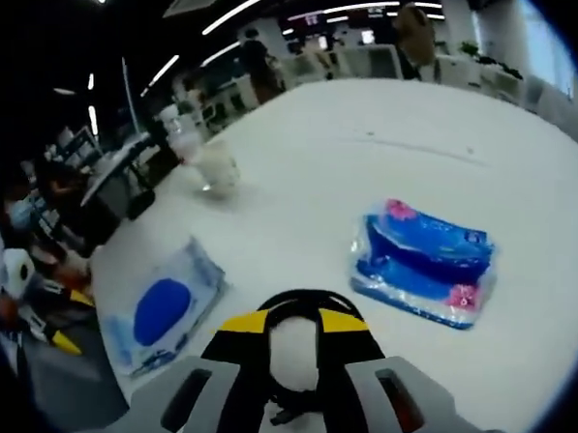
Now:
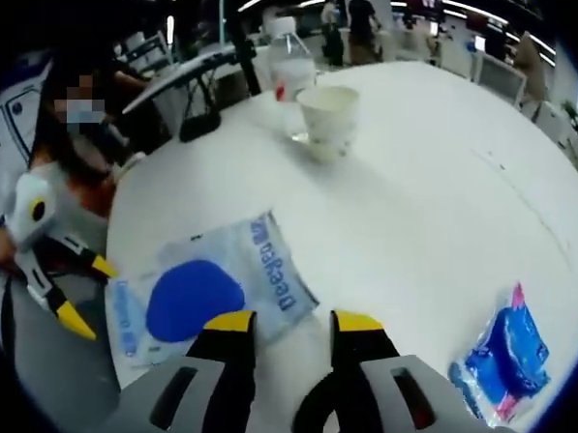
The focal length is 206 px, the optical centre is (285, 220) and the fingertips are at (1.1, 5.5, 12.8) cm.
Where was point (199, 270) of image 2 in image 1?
[162, 285]
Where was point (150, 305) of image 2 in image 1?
[135, 323]
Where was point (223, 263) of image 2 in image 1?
[175, 276]
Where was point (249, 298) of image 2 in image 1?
[192, 290]
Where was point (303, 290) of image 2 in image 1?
[216, 268]
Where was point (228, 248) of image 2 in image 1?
[177, 266]
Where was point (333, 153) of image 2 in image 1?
[225, 187]
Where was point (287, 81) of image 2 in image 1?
[183, 152]
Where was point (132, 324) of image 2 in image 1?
[125, 342]
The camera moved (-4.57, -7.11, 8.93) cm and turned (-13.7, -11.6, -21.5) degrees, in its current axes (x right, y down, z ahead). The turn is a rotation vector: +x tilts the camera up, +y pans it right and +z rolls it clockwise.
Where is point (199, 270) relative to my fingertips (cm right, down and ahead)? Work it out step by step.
In image 1: (162, 285)
Lens distortion: large, but it mostly cancels out here
Without the rotation = (162, 285) rotated by (13.7, 11.6, 21.5) degrees = (210, 195)
Disparity in y = 195 - 270 = -75 px
Pixels from centre = 195 - 220 = -25 px
Depth = (focal length · move down - pixels from centre · move ahead) / disparity = (206 · (-7.11) - (-25) · 8.93) / (-75) = (-1464.66 - (-223.25)) / (-75) = -1241.41 / (-75) = 16.6 cm
Right of the camera ≈ -7.4 cm
Down from the camera ≈ 4.3 cm
From the fingertips = (right, down, depth) - fingertips = (-7.4, 4.3, 16.6) - (1.1, 5.5, 12.8) = (-8.5, -1.2, 3.8) cm
Between the fingers? no
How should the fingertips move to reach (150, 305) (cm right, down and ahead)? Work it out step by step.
In image 1: (135, 323)
Lens distortion: large, but it mostly cancels out here
Without the rotation = (135, 323) rotated by (13.7, 11.6, 21.5) degrees = (183, 216)
Disparity in y = 216 - 305 = -89 px
Pixels from centre = 216 - 220 = -4 px
Depth = (focal length · move down - pixels from centre · move ahead) / disparity = (206 · (-7.11) - (-4) · 8.93) / (-89) = (-1464.66 - (-35.72)) / (-89) = -1428.94 / (-89) = 16.1 cm
Right of the camera ≈ -13.5 cm
Down from the camera ≈ 8.7 cm
From the fingertips = (right, down, depth) - fingertips = (-13.5, 8.7, 16.1) - (1.1, 5.5, 12.8) = (-14.6, 3.2, 3.3) cm
Between the fingers? no
